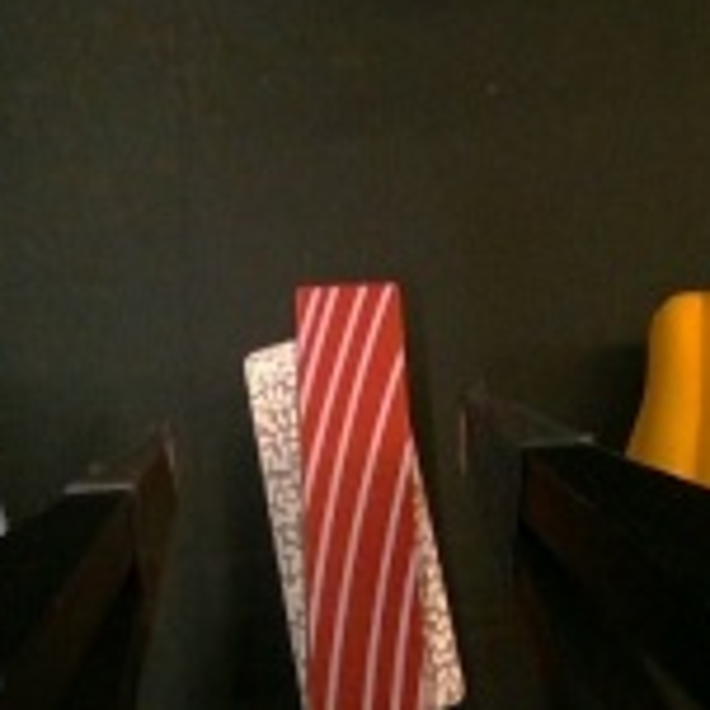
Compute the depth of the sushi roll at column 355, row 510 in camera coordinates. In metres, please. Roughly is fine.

about 0.15 m

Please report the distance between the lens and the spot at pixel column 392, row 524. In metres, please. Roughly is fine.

about 0.15 m

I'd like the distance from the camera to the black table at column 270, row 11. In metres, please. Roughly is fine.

about 0.18 m

